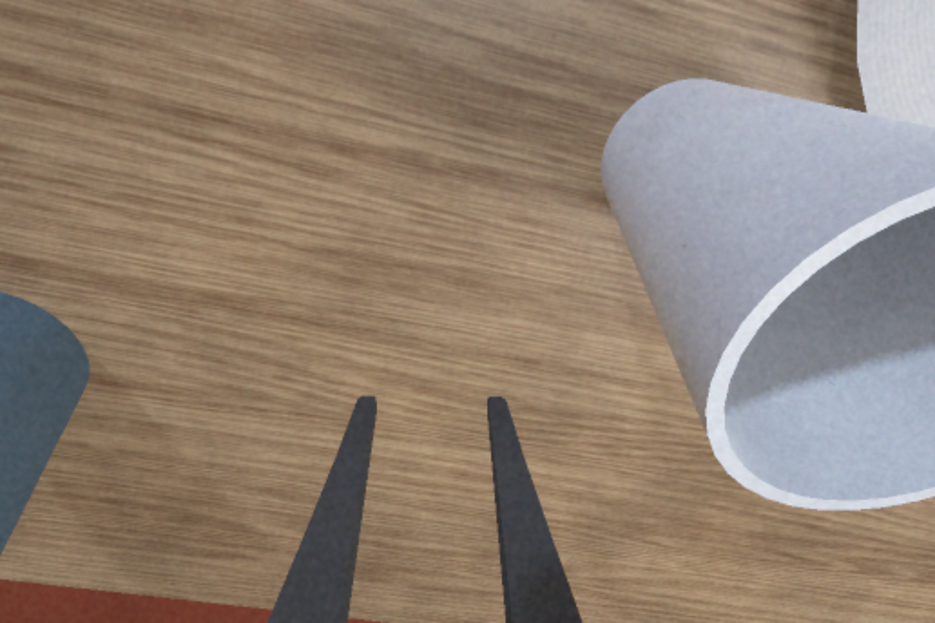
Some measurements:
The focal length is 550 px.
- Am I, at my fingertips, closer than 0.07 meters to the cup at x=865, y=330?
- No
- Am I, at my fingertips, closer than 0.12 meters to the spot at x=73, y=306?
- No
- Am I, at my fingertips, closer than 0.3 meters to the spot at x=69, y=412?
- Yes
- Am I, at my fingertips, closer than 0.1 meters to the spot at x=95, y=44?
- No
